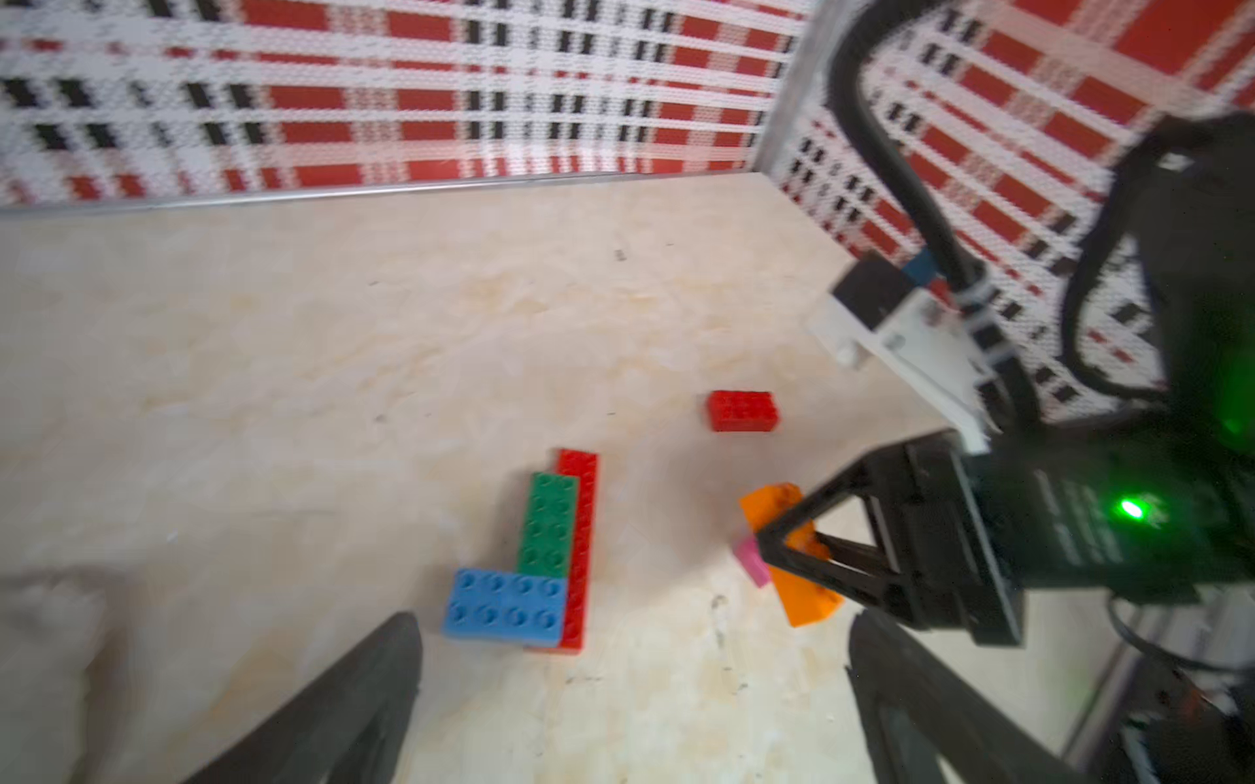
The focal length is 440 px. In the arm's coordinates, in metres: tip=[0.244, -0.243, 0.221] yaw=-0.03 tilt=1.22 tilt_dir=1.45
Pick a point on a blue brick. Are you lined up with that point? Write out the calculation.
Blue brick: at (503, 605)
Going straight down, the gripper lands at: (542, 745)
Gap right in the picture ≈ -0.033 m
Gap up in the picture ≈ 0.054 m
Picture right, in the arm's axes = (cos(yaw), sin(yaw)) = (cos(-0.03), sin(-0.03)) = (1.000, -0.030)
Picture up, in the arm's axes = (-sin(yaw), cos(yaw)) = (0.030, 1.000)
Move = gap right × picture right + gap up × picture up = -0.033 × (1.000, -0.030) + 0.054 × (0.030, 1.000) = (-0.031, 0.055) m
New position = tip + move = (0.244, -0.243) + (-0.031, 0.055) = (0.213, -0.188) m
Distance to move = √((-0.031)² + 0.055²) = 0.063 m
Lined up (within 0.02 m)? 0.063 ≥ 0.02, so no
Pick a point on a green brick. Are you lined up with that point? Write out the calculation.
Green brick: at (551, 502)
Going straight down, the gripper lands at: (542, 745)
Gap right in the picture ≈ -0.013 m, ignoring height (the point only appears right of the landing spot because of the viewpoint)
Gap up in the picture ≈ 0.116 m
Picture right, in the arm's axes = (cos(yaw), sin(yaw)) = (cos(-0.03), sin(-0.03)) = (1.000, -0.030)
Picture up, in the arm's axes = (-sin(yaw), cos(yaw)) = (0.030, 1.000)
Move = gap right × picture right + gap up × picture up = -0.013 × (1.000, -0.030) + 0.116 × (0.030, 1.000) = (-0.010, 0.116) m
New position = tip + move = (0.244, -0.243) + (-0.010, 0.116) = (0.234, -0.127) m
Distance to move = √((-0.010)² + 0.116²) = 0.116 m
Lined up (within 0.02 m)? 0.116 ≥ 0.02, so no
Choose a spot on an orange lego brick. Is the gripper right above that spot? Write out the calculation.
Orange lego brick: at (808, 600)
Going straight down, the gripper lands at: (542, 745)
Gap right in the picture ≈ 0.112 m
Gap up in the picture ≈ 0.045 m
Picture right, in the arm's axes = (cos(yaw), sin(yaw)) = (cos(-0.03), sin(-0.03)) = (1.000, -0.030)
Picture up, in the arm's axes = (-sin(yaw), cos(yaw)) = (0.030, 1.000)
Move = gap right × picture right + gap up × picture up = 0.112 × (1.000, -0.030) + 0.045 × (0.030, 1.000) = (0.113, 0.042) m
New position = tip + move = (0.244, -0.243) + (0.113, 0.042) = (0.357, -0.201) m
Distance to move = √(0.113² + 0.042²) = 0.121 m
Lined up (within 0.02 m)? 0.121 ≥ 0.02, so no
